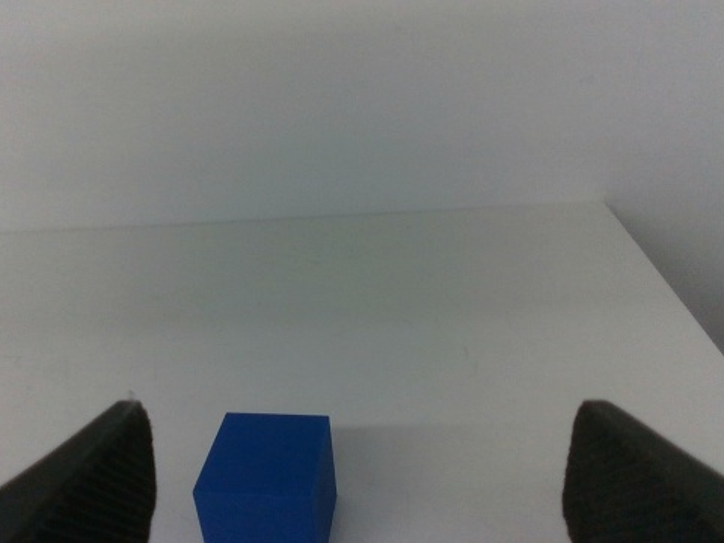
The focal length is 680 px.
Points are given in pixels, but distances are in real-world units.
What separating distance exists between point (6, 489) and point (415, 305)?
1.359 feet

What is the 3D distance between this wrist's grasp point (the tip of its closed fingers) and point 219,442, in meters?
0.20

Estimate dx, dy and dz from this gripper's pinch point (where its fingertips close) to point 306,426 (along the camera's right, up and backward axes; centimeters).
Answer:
(-2.4, -3.7, -18.8)

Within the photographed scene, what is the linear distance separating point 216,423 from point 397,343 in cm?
13.1

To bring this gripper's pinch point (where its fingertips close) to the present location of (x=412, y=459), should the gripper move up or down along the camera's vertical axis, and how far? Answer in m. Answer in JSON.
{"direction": "down", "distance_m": 0.064}

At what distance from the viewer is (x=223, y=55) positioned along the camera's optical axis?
566 mm

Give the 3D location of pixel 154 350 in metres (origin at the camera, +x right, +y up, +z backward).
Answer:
(-0.140, -0.054, -0.452)

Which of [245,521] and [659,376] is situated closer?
[245,521]

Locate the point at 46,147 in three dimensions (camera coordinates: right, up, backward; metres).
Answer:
(-0.285, 0.112, -0.600)

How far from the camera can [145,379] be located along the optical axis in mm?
425

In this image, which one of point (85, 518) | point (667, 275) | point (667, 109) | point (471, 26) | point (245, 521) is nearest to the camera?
point (85, 518)

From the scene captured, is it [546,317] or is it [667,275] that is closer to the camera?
[546,317]

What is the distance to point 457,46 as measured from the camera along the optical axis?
56.7cm

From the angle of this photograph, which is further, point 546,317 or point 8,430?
point 546,317

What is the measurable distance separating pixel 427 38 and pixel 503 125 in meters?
0.10

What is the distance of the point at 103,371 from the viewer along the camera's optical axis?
433 millimetres

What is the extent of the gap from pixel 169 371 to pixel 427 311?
18.1 cm

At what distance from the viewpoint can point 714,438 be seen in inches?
14.19

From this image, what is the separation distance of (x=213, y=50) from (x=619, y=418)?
525 mm

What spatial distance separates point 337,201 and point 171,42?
0.20 metres

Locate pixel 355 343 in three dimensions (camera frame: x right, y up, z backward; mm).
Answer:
(-5, -47, -451)

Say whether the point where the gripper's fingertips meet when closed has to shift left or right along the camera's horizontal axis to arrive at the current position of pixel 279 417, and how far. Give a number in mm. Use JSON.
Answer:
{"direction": "left", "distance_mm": 37}

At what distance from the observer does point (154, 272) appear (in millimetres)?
555

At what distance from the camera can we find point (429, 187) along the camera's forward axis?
2.052 feet

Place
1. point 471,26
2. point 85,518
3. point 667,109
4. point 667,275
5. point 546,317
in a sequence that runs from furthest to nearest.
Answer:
point 667,275
point 667,109
point 471,26
point 546,317
point 85,518

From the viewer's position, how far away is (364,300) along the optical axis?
499 mm

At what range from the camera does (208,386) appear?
1.364 ft
